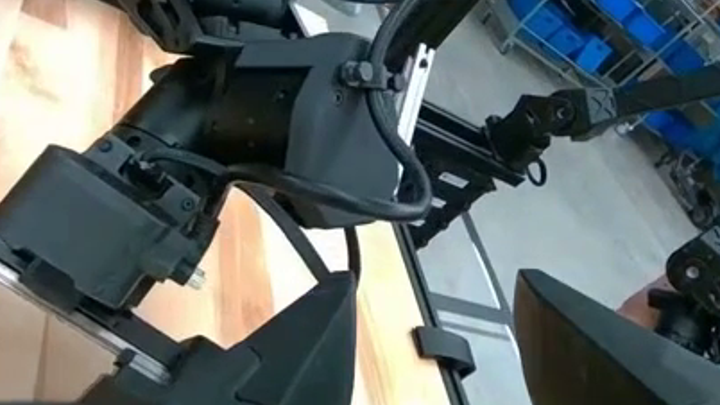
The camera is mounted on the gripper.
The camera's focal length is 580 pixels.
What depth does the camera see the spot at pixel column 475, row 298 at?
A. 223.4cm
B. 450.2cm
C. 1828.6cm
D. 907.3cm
A
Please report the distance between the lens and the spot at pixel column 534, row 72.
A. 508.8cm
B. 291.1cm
A
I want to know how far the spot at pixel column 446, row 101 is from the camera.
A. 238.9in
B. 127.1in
B
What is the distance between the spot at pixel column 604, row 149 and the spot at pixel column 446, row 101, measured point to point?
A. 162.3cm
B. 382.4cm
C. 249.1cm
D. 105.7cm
C
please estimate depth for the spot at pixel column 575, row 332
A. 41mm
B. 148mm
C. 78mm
C
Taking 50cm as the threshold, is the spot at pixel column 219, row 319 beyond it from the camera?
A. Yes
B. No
B
